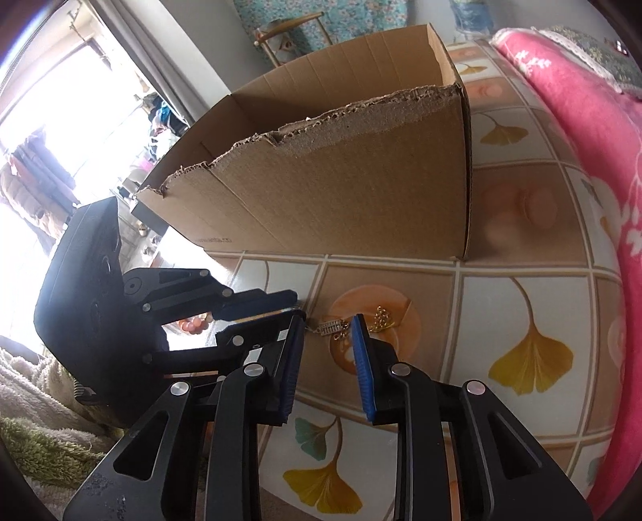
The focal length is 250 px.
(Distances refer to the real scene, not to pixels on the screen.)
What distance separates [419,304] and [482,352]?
50 mm

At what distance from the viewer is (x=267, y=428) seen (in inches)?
5.38

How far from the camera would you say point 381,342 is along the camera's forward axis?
0.098 meters

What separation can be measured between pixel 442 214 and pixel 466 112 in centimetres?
5.7

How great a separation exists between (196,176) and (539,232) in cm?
22.9

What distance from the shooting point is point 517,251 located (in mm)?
123

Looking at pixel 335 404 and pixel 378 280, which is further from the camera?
pixel 378 280

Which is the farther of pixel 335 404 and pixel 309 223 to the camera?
pixel 309 223

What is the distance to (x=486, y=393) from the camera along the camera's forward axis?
6.0cm

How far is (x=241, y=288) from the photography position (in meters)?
0.215

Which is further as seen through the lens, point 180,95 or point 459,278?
point 180,95

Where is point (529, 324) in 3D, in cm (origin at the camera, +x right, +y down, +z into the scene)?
(11.3, 3.4, 10.1)

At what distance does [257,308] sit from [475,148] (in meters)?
0.227

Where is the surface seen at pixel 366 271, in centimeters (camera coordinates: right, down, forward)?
(2.6, 0.5, 17.0)

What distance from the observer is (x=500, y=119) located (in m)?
0.174

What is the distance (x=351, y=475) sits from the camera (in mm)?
102

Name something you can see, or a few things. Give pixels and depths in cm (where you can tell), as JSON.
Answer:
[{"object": "gold chain", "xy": [381, 319]}, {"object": "pink blanket", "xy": [582, 140]}, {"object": "fluffy rug", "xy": [36, 401]}, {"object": "tiled table", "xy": [522, 305], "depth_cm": 10.9}, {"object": "open cardboard box", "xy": [341, 188], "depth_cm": 11.8}]

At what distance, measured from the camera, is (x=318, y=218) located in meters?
0.149
